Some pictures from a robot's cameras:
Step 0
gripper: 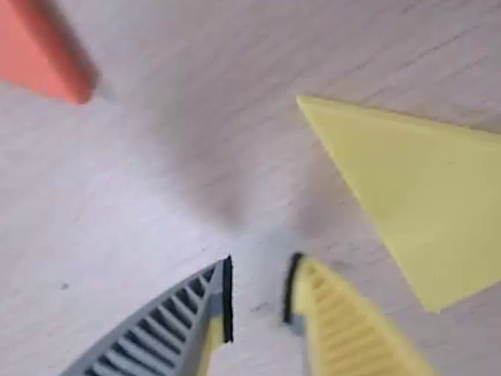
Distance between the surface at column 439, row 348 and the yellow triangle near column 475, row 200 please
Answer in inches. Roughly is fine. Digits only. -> 2
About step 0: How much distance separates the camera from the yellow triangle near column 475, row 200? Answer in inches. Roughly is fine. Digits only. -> 5
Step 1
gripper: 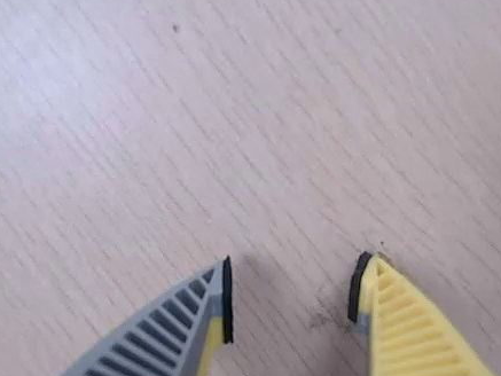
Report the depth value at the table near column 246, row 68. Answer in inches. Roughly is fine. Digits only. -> 5
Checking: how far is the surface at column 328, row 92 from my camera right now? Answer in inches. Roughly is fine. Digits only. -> 5
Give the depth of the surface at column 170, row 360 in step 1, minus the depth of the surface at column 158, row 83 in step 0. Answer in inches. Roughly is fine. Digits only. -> -1
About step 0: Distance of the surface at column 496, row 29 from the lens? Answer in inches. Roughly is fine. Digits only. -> 4
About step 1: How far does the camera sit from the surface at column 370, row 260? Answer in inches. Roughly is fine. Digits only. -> 5
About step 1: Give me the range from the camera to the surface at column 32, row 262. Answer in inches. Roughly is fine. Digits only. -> 5
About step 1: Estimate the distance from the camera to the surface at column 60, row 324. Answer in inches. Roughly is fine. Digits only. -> 5
